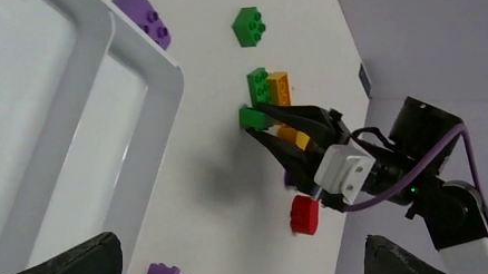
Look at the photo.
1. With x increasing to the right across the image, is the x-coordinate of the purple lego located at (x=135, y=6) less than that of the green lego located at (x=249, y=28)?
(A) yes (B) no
(A) yes
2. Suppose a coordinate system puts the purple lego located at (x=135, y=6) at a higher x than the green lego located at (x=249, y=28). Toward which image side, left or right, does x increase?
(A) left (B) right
(A) left
